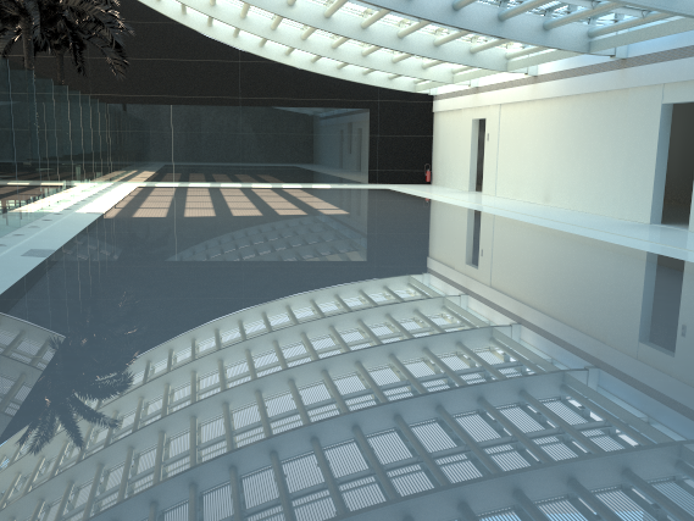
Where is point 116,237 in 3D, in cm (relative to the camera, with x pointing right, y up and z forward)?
(-368, 34, 1741)

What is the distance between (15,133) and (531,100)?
15.6 m

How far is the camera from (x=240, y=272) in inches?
506

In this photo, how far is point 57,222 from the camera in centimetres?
1998

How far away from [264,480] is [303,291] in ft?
21.6

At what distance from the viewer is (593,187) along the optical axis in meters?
25.0

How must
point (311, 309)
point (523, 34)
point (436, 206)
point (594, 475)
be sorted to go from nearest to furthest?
point (594, 475), point (311, 309), point (523, 34), point (436, 206)

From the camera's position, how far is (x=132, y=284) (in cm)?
1158

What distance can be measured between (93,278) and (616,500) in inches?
337

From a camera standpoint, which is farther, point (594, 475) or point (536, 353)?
point (536, 353)

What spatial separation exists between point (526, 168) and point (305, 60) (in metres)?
13.0

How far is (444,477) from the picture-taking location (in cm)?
484

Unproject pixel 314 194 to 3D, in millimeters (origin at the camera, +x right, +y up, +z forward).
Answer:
(-995, 1920, 33336)

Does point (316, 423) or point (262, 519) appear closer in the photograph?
point (262, 519)

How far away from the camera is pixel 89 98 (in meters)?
32.1

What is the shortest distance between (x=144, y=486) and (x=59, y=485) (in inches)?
15.0

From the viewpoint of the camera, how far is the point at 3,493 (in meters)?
4.52

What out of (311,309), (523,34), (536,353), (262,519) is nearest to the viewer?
(262,519)

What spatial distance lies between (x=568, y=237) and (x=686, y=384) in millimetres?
12008

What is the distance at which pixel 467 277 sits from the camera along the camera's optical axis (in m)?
12.7

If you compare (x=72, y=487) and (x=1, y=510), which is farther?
(x=72, y=487)

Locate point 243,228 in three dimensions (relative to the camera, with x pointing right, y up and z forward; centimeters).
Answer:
(-186, 54, 1958)

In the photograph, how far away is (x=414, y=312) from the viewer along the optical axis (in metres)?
9.90
